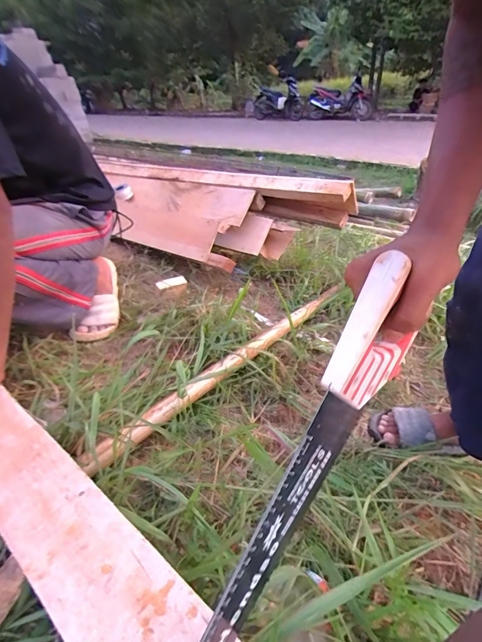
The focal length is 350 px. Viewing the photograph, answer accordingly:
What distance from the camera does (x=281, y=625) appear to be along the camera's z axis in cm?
33.9

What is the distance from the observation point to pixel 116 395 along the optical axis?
25.06 inches

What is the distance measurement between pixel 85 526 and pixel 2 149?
1.861 feet

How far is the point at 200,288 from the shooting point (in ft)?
3.938

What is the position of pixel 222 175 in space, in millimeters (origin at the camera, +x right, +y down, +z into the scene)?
(-71, -570, 1360)

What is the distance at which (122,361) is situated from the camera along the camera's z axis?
866 millimetres

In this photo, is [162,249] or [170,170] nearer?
[162,249]

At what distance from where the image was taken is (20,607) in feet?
1.268

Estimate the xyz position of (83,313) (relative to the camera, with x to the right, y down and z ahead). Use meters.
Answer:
(-0.412, -0.020, 0.907)

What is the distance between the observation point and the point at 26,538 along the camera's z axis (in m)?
0.391

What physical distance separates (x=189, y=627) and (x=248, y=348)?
598mm

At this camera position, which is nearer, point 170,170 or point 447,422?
point 447,422

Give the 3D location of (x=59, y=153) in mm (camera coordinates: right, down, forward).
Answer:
(-415, -383, 797)

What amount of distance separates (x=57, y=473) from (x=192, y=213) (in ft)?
3.439

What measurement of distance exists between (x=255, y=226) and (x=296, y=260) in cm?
22.8

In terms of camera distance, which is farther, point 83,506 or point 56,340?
point 56,340

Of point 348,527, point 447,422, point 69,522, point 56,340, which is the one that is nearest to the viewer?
point 69,522

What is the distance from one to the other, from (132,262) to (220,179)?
46.9 cm

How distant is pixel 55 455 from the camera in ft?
1.569

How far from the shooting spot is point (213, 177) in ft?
4.485

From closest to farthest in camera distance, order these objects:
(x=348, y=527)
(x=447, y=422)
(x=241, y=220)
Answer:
1. (x=348, y=527)
2. (x=447, y=422)
3. (x=241, y=220)

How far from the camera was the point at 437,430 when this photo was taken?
2.408ft

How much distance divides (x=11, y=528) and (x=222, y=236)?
1055 millimetres
